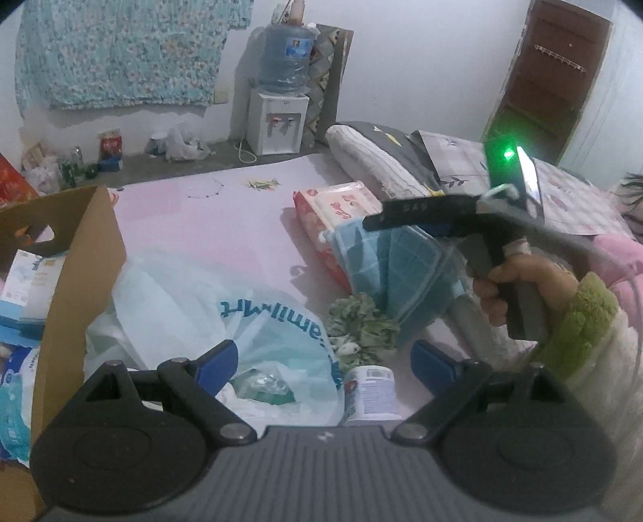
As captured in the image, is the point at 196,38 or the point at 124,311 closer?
the point at 124,311

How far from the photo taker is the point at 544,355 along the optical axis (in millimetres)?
209

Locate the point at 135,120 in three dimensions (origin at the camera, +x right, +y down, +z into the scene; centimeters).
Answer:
(-104.5, -82.5, 126.4)

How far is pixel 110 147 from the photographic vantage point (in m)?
1.27

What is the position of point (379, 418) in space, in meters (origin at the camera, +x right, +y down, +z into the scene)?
(0.043, 0.117, 0.215)

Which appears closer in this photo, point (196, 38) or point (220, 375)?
point (220, 375)

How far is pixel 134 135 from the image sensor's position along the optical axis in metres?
1.32

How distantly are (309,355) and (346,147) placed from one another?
41.4 cm

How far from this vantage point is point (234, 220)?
0.44 meters

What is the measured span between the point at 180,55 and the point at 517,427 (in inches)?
69.12

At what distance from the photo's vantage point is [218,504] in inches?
1.48

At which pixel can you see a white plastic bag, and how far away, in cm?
[209,313], 21.4 cm

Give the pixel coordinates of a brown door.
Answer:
[551, 76]

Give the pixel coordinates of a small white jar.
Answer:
(372, 396)

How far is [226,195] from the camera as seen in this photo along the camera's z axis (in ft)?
1.59

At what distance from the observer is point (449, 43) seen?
4.995ft

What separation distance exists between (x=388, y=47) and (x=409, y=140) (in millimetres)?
1343

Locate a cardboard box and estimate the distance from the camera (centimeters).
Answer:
(84, 257), 21.6 centimeters

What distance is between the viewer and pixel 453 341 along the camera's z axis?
336 mm

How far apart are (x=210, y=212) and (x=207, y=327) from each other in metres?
0.29

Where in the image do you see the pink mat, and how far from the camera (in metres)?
(209, 225), 0.425 metres

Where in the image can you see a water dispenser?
[277,121]
